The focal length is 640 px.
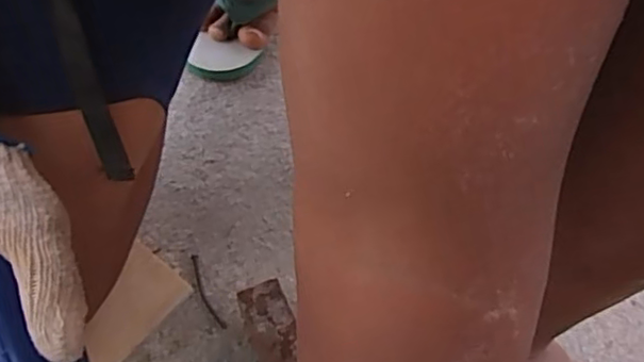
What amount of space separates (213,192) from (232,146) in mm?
54

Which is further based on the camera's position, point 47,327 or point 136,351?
point 136,351

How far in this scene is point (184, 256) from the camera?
1.921 ft

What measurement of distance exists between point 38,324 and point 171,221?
1.077 ft

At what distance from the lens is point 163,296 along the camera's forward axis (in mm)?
568

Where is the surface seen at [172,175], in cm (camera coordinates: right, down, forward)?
(-14.5, -0.5, 62.2)

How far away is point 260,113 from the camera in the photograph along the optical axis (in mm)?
668

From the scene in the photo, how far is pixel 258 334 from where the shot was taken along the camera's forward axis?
0.558m

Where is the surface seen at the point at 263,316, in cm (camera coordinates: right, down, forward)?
(-5.3, 12.2, 56.8)

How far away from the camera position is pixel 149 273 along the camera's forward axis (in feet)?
1.879

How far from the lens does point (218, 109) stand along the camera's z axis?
0.664 metres

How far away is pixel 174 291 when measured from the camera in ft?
1.874

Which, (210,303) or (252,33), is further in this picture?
(252,33)

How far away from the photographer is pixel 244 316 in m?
0.566

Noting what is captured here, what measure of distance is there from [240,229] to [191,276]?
6.5 cm

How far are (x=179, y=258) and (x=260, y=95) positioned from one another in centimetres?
19.6

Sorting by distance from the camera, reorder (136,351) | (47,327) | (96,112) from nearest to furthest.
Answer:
1. (47,327)
2. (96,112)
3. (136,351)

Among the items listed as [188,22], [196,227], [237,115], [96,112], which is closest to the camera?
[96,112]

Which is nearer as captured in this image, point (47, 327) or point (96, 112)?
point (47, 327)

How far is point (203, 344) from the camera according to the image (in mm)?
551

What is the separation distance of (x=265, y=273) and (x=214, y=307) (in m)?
0.056

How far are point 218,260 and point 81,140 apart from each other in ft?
0.741

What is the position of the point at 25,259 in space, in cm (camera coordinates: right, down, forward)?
(-13.1, 3.5, 28.2)
